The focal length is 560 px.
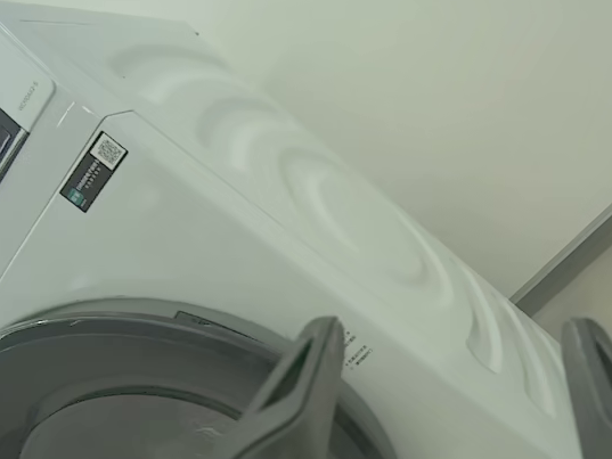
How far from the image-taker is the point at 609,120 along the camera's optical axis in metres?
0.96

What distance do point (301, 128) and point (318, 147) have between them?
41mm

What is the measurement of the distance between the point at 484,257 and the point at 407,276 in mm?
483

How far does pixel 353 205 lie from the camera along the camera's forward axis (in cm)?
73.2

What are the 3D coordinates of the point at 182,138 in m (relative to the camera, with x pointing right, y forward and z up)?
(-0.102, 0.532, 0.075)

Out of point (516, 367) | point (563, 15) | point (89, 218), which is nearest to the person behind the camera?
point (89, 218)

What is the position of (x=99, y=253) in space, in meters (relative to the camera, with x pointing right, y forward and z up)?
(-0.163, 0.498, -0.022)

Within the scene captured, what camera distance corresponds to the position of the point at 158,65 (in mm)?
643

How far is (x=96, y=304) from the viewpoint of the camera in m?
0.51

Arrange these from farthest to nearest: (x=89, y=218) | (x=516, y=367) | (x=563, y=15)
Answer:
(x=563, y=15) → (x=516, y=367) → (x=89, y=218)

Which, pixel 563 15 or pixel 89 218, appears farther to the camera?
pixel 563 15

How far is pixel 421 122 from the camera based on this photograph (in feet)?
3.38

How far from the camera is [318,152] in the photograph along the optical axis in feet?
2.69

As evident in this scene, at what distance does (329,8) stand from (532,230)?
0.53 m

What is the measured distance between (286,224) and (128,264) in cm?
13.3

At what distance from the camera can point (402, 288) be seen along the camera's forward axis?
0.60 meters

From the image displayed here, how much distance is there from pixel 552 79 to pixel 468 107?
0.502 feet

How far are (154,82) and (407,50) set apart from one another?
0.55 meters

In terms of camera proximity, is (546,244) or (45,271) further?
(546,244)

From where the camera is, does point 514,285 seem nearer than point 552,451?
No

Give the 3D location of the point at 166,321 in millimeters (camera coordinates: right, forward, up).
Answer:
(-111, 482, -76)

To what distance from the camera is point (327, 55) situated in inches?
40.91

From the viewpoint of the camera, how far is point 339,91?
1.05 m
